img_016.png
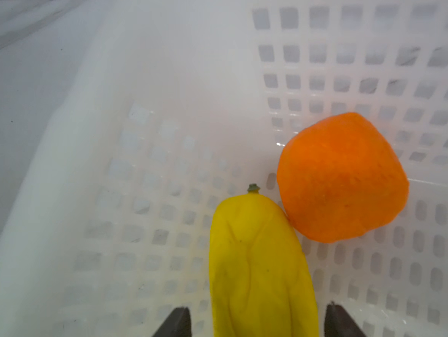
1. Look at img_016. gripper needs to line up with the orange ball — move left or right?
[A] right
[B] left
[A] right
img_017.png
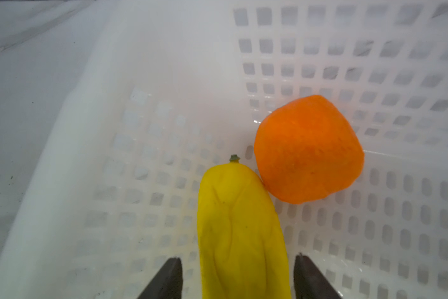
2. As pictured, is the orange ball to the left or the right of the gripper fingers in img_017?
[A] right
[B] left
[A] right
